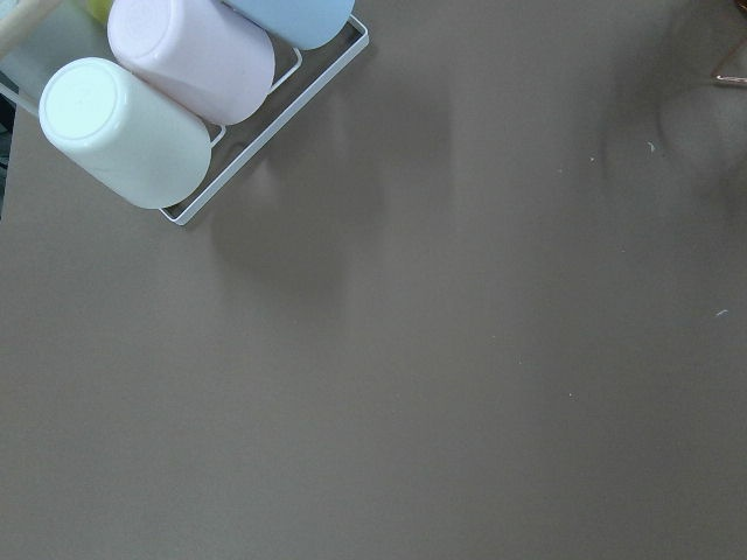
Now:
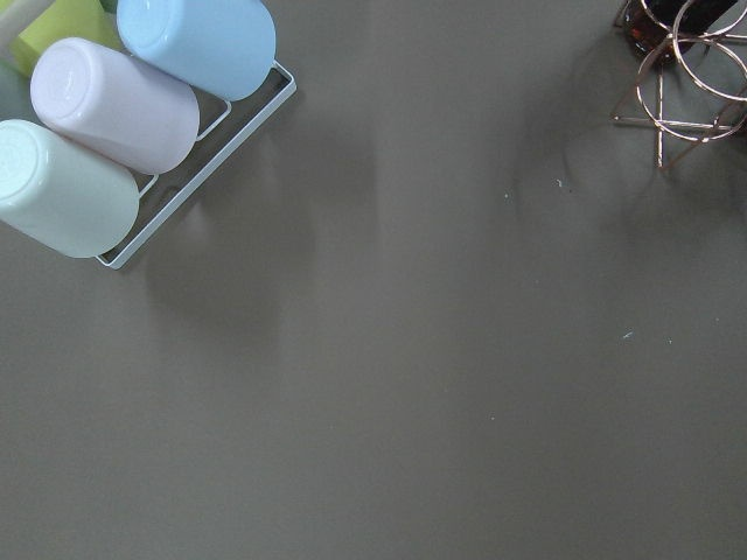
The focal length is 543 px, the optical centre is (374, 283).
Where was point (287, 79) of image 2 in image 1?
[360, 32]
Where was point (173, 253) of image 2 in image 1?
[239, 211]
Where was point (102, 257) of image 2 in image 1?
[167, 211]
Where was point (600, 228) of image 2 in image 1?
[695, 196]
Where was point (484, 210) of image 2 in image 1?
[567, 174]
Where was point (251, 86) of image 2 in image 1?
[326, 36]
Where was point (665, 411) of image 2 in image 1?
out of view
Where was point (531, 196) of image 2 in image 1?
[619, 160]
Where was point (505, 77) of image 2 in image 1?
[595, 32]
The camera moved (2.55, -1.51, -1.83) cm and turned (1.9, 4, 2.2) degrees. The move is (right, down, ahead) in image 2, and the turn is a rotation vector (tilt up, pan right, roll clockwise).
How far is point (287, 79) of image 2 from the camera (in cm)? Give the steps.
Match in image 1: (360, 32)
Lens distortion: small
Corrected for the turn = (360, 32) rotated by (-1.9, -4, -2.2) degrees = (313, 54)
Parallax in x = 313 - 287 = 26 px
Pixels from centre = 313 - 374 = -61 px
Depth = (focal length * move right - pixels from centre * move ahead) / parallax = (543 * 2.55 - (-61) * (-1.83)) / 26 = (1384.65 - 111.63) / 26 = 1273.02 / 26 = 49.0 cm
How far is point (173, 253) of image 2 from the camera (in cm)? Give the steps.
Match in image 1: (239, 211)
Lens distortion: small
Corrected for the turn = (239, 211) rotated by (-1.9, -4, -2.2) degrees = (196, 234)
Parallax in x = 196 - 173 = 23 px
Pixels from centre = 196 - 374 = -178 px
Depth = (focal length * move right - pixels from centre * move ahead) / parallax = (543 * 2.55 - (-178) * (-1.83)) / 23 = (1384.65 - 325.74) / 23 = 1058.91 / 23 = 46.0 cm
